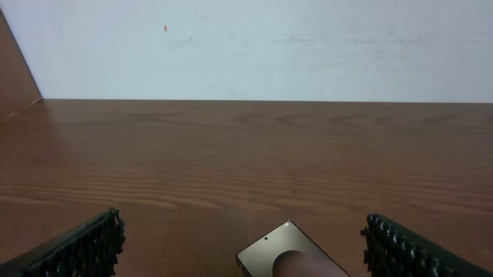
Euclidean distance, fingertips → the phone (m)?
0.18 m away.
